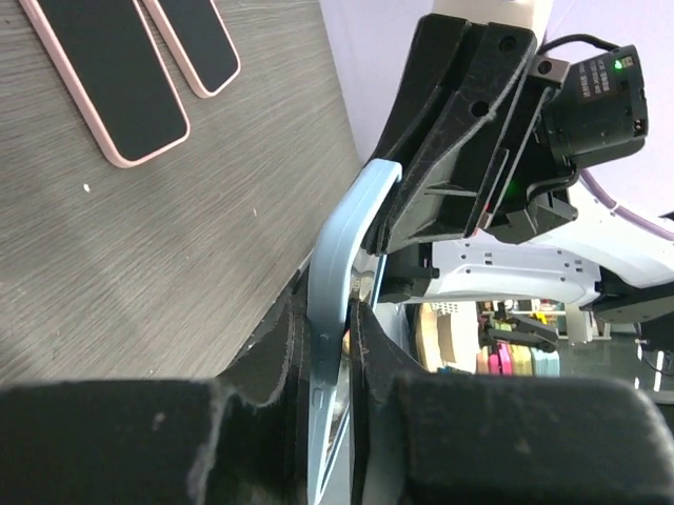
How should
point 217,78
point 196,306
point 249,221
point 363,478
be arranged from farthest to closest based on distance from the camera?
point 249,221, point 217,78, point 196,306, point 363,478

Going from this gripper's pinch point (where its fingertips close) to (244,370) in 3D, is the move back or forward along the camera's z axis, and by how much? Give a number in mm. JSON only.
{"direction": "back", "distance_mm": 70}

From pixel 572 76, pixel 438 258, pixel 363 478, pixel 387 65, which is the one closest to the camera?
pixel 363 478

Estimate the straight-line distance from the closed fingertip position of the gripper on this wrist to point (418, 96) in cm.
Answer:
10.8

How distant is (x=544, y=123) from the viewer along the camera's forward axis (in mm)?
257

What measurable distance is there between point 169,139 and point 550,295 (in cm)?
43.5

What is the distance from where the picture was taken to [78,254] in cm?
25.4

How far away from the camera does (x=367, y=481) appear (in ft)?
0.230

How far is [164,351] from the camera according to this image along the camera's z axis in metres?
0.311

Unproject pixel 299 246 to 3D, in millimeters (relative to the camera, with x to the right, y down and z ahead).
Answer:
(-48, -10, 518)

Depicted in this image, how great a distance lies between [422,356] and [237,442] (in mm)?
901

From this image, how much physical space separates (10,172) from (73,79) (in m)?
0.070

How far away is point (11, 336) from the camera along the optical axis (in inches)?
8.52

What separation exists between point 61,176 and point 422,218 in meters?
0.216

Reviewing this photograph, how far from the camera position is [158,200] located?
31.6 centimetres

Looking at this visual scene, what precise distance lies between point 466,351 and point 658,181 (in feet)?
2.144

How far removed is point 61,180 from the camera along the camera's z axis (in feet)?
0.811

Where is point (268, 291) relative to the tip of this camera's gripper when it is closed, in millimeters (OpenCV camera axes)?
(-72, 22, 297)

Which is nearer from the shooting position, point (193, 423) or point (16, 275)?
point (193, 423)

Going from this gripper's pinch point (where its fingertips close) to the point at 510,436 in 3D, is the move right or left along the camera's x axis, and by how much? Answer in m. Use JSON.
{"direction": "right", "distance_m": 0.016}

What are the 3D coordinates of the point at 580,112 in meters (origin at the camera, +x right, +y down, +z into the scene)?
(0.144, -0.085, 0.243)

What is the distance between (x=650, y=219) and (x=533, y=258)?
12.0cm

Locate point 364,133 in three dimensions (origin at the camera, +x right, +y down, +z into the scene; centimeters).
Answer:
(4.8, -22.0, 74.7)

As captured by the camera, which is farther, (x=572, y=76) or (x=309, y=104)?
(x=309, y=104)

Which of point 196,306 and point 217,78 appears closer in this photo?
point 196,306

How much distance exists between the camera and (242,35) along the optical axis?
0.437 m

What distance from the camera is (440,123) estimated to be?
18.0 cm
